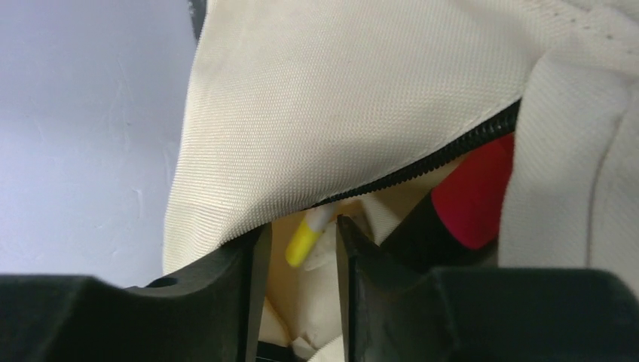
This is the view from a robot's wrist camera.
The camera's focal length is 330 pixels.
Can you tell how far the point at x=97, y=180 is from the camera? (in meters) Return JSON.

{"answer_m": 0.551}

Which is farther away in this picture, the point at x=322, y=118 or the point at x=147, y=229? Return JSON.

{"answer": "point at x=147, y=229"}

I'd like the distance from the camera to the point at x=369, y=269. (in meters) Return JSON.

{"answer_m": 0.083}

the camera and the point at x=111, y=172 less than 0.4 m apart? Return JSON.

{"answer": false}

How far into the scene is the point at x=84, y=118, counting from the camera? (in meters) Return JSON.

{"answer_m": 0.520}

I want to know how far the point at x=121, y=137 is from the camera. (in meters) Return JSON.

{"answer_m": 0.555}

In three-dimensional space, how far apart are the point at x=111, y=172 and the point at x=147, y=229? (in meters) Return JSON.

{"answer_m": 0.125}

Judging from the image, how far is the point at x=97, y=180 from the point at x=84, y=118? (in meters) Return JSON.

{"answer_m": 0.104}

